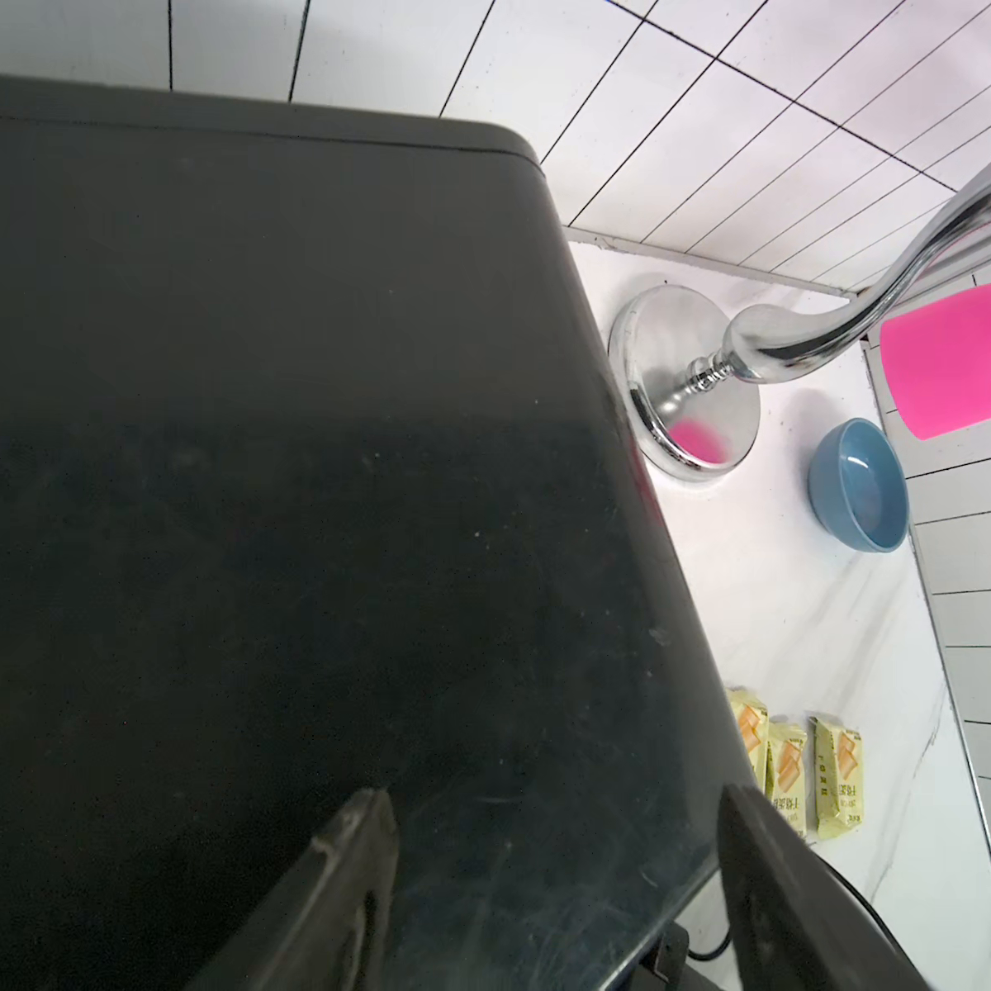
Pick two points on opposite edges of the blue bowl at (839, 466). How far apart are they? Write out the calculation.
Actual span ≈ 12.1 cm
Edge pixels: (829, 432), (888, 551)
Apparent span = √((888 − 829)² + (551 − 432)²) = 133 px
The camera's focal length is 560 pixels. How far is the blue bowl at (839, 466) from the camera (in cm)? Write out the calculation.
Distance from the camera = focal length × actual span / apparent span = 560 × 12.1 / 133 = 50.9 cm
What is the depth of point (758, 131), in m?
0.393
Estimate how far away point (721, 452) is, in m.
0.452
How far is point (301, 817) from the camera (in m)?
0.093
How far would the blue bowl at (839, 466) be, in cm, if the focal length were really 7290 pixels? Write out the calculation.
Distance from the camera = focal length × actual span / apparent span = 7290 × 12.1 / 133 = 663.2 cm
